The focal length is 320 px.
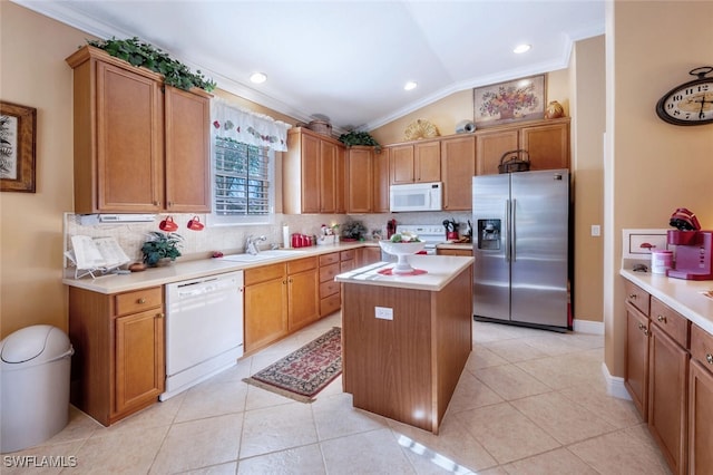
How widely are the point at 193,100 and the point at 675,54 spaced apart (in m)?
3.52

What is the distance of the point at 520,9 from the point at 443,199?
2221 millimetres

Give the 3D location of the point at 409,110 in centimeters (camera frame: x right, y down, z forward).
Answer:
(84, -200, 502)

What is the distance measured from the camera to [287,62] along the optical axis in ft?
10.8

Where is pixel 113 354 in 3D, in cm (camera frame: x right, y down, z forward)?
(-149, 71, 194)

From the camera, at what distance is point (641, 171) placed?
212 cm

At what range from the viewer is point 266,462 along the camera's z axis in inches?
66.2

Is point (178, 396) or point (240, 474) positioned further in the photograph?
point (178, 396)

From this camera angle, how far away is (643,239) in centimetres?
214

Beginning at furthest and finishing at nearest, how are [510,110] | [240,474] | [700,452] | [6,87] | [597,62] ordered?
[510,110] → [597,62] → [6,87] → [240,474] → [700,452]

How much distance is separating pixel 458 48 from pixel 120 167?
352 cm

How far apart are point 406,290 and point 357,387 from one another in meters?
0.78

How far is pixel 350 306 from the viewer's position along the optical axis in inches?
81.8

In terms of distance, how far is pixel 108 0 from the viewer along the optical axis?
217 centimetres

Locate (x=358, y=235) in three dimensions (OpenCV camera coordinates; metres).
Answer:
(0.03, -0.03, 5.25)

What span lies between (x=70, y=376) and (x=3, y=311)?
1.88 feet

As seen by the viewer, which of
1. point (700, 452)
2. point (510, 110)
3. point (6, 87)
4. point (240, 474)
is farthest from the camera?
point (510, 110)

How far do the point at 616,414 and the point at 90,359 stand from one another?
3420 millimetres

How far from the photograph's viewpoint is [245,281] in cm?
283

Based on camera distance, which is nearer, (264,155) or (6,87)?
(6,87)

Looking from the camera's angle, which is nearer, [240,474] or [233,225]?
[240,474]

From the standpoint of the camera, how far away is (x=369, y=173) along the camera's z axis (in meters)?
5.04

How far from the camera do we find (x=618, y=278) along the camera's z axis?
2238mm
